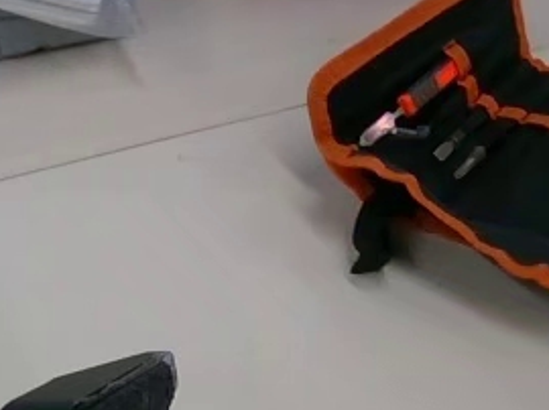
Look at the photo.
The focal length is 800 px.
Query: Tell me how far into the scene the spot at pixel (251, 141) sits, measured from the camera. (in cm)
Result: 39.9 cm
Query: If you measured straight from the spot at pixel (495, 199) to the spot at pixel (251, 141) with a ruler, what would you get? (in cm)
Result: 13.0 cm
Query: Tell me the distance from the camera to the spot at pixel (358, 337). (in cm)
Result: 27.7 cm
